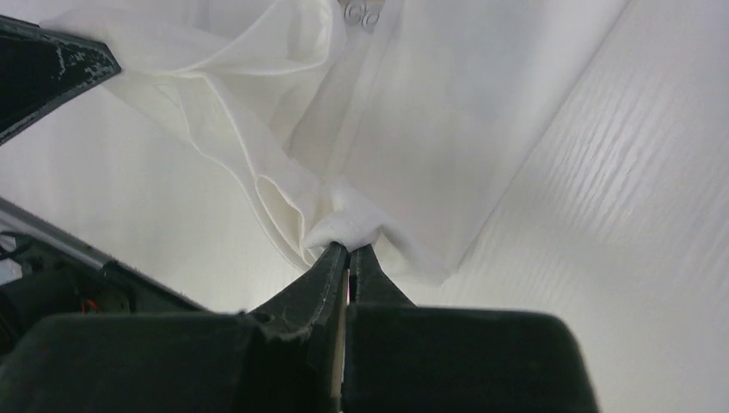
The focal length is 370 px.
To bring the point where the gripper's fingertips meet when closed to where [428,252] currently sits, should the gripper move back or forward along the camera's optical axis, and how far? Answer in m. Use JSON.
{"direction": "forward", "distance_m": 0.075}

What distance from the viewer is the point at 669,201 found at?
0.167 metres

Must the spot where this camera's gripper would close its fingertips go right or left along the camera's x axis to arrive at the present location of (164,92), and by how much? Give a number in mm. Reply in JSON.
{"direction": "left", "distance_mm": 82}

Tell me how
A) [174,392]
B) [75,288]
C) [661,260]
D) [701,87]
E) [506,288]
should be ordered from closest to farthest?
1. [174,392]
2. [701,87]
3. [661,260]
4. [506,288]
5. [75,288]

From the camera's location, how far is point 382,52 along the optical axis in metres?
0.202

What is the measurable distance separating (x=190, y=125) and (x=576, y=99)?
0.179 metres

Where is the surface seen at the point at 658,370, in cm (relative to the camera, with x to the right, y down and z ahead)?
(15.4, 8.6, 18.9)

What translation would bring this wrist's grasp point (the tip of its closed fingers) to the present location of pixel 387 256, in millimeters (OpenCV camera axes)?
(17, 3, 0)

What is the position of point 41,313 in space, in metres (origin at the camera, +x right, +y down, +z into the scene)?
(-0.316, 0.108, 0.361)

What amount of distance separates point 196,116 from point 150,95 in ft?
0.083

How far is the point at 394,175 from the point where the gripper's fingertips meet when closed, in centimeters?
8.3

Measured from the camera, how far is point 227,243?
0.976 ft

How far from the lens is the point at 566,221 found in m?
0.188

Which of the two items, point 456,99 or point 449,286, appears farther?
point 449,286

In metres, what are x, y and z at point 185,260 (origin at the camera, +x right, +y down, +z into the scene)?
(-0.157, 0.050, 0.328)

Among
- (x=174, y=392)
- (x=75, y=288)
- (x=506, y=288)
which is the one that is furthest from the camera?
(x=75, y=288)

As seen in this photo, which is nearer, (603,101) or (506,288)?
(603,101)

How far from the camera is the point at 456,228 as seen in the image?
0.213 m

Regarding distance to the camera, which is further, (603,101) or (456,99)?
(456,99)

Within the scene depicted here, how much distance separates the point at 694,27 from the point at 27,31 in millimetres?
264

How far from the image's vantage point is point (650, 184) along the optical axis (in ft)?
0.552

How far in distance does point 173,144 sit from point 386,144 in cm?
18.1

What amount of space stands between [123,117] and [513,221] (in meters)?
0.314

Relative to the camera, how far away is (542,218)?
0.631 feet

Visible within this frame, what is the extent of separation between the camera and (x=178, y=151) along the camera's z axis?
0.292 m

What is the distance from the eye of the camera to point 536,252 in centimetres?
19.8

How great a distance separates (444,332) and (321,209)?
4.48 inches
